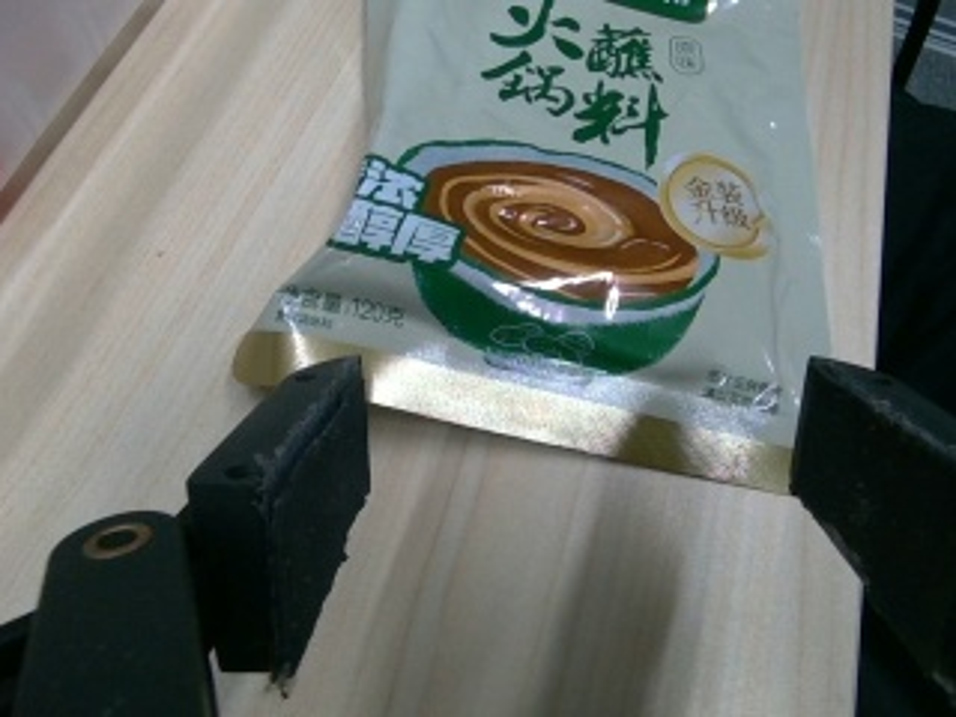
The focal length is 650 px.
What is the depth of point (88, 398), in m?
0.13
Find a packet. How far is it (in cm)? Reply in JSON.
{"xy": [563, 276], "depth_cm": 13.1}
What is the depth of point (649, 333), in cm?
13.3
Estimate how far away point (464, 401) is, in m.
0.13
